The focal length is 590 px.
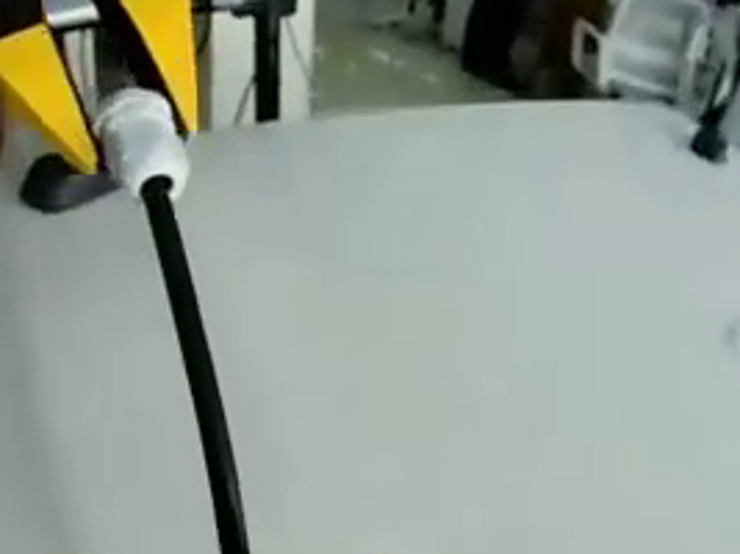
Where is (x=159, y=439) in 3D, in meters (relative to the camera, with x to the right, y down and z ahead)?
(-0.100, 0.080, 0.268)

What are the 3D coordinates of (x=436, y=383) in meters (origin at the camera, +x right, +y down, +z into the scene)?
(0.040, 0.060, 0.334)

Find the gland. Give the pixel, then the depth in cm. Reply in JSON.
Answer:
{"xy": [139, 150], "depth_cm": 13.4}

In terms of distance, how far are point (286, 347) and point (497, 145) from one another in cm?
41.4

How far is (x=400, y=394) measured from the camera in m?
0.323

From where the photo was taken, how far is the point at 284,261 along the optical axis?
1.329ft

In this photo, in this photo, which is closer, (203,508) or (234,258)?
(203,508)

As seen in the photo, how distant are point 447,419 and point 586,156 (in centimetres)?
47.9

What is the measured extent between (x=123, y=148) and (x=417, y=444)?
21.7 cm

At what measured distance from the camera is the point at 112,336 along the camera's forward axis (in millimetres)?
318

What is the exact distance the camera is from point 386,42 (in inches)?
151.32

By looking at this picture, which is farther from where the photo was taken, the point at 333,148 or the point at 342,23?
the point at 342,23

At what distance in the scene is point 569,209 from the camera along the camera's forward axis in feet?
1.807

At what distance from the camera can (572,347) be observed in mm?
382

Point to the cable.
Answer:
[203, 403]

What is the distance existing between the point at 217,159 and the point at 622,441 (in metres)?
0.409

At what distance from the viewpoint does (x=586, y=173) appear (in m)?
0.634

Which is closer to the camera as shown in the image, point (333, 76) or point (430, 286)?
point (430, 286)

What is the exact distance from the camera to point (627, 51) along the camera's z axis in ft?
7.904
